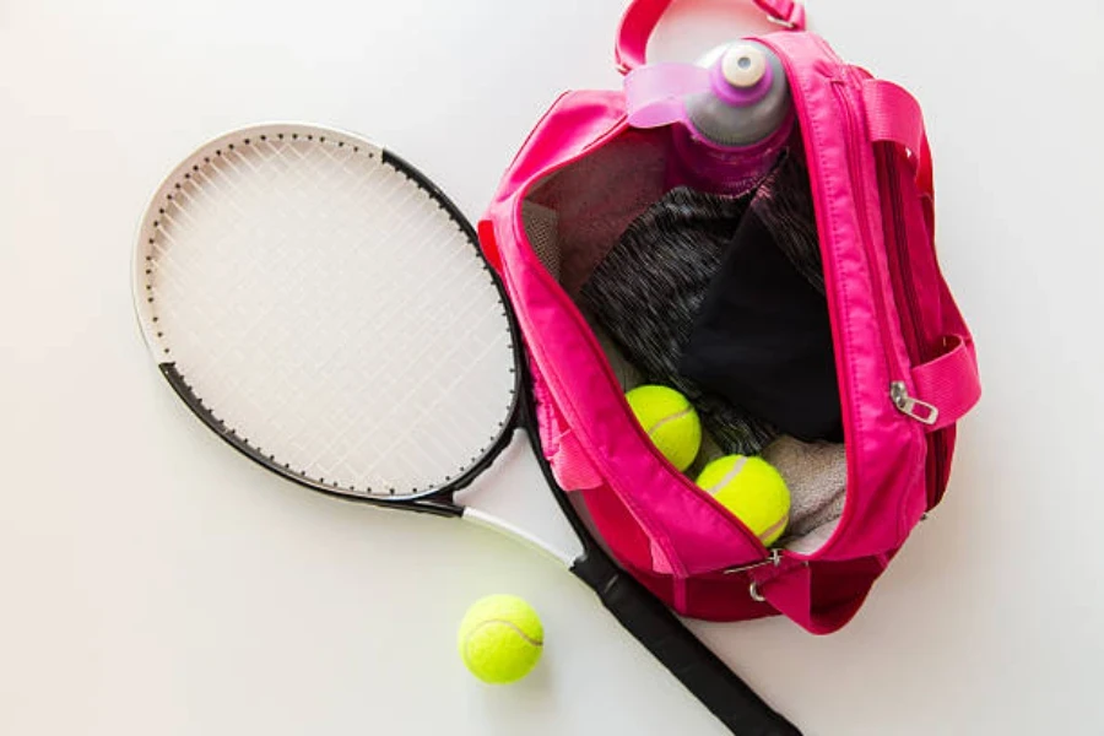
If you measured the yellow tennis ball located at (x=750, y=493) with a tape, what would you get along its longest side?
approx. 0.067 meters

